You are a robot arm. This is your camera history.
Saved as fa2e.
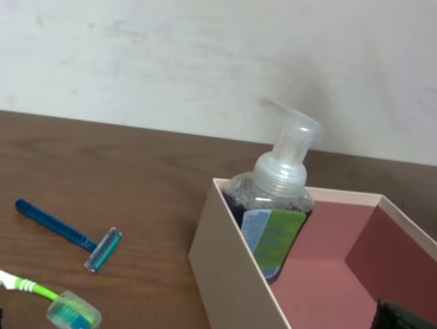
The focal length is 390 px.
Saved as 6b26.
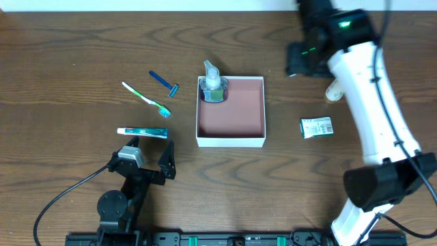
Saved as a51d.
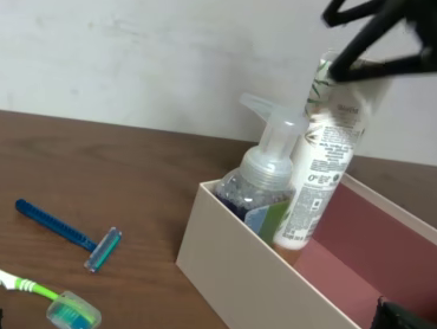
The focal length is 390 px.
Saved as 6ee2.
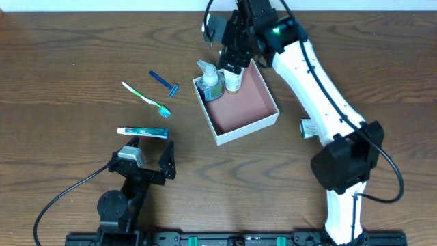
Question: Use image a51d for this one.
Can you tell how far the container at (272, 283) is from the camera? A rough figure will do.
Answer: approx. 27 cm

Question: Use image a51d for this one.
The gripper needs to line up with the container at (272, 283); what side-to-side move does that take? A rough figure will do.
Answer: 7 cm to the right

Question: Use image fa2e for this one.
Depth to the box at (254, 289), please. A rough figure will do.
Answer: approx. 26 cm

